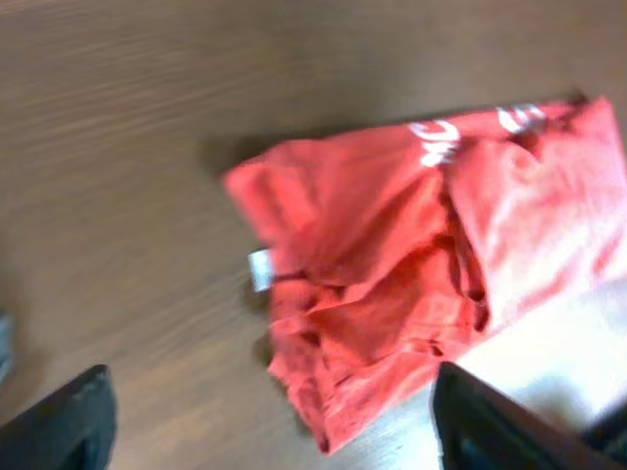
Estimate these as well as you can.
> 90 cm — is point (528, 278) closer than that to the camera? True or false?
true
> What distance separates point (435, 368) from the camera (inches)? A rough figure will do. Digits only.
17
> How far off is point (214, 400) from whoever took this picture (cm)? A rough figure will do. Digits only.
35
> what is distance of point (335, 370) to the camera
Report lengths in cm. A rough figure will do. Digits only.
37
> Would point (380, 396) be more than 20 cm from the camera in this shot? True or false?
true
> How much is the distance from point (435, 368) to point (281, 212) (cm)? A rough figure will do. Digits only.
22
